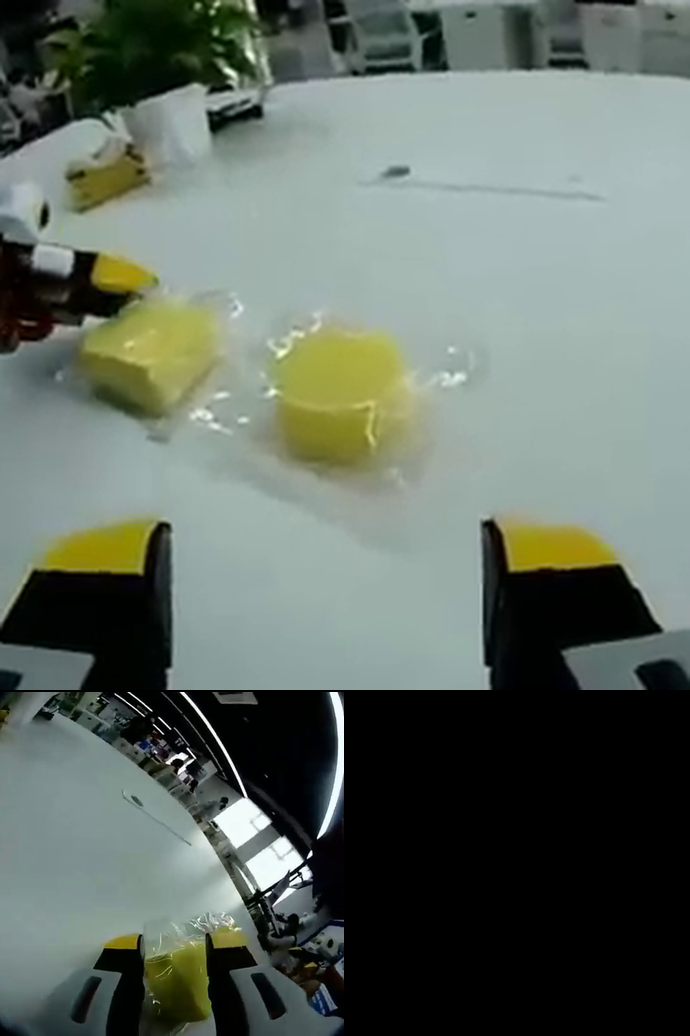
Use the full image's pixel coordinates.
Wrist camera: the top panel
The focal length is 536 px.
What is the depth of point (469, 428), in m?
0.29
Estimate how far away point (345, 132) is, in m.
0.81
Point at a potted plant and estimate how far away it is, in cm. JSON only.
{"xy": [149, 61], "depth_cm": 75.6}
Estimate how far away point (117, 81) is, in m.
0.78
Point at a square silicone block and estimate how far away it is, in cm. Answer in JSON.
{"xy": [149, 355], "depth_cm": 34.3}
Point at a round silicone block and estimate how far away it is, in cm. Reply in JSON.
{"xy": [342, 392], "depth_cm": 27.7}
